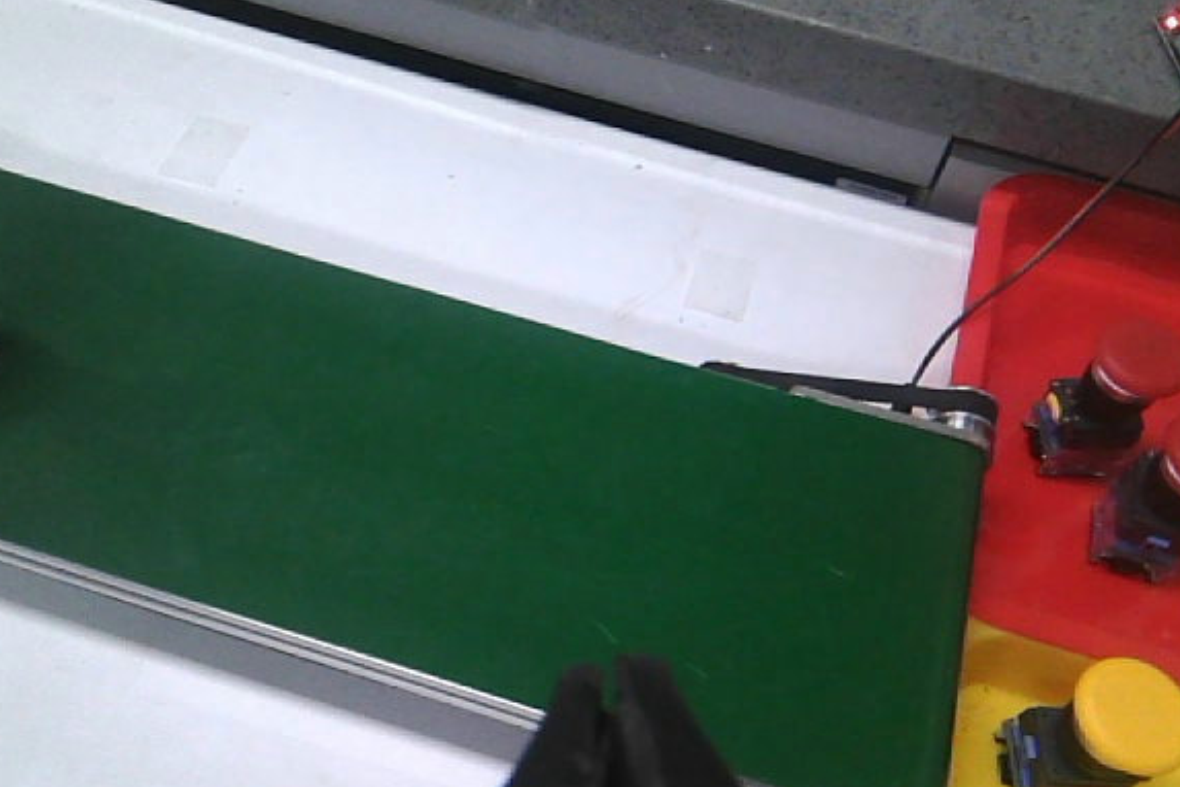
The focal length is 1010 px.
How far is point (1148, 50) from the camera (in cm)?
47.4
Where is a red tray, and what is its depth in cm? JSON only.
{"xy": [1176, 266], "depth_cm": 51.3}
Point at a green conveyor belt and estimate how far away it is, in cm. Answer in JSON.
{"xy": [476, 497], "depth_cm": 35.5}
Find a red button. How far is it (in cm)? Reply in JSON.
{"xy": [1143, 359], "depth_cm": 39.7}
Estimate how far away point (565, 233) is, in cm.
51.5
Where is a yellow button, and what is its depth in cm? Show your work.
Location: (1131, 713)
Edges: (1133, 660), (1133, 773)
Apparent size = 773 − 660 = 113 px
Real size ≈ 3.6 cm
Distance from the camera = focal length × real size ÷ apparent size = 1010 × 3.6 ÷ 113 = 32.2 cm
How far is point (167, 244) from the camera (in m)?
0.403
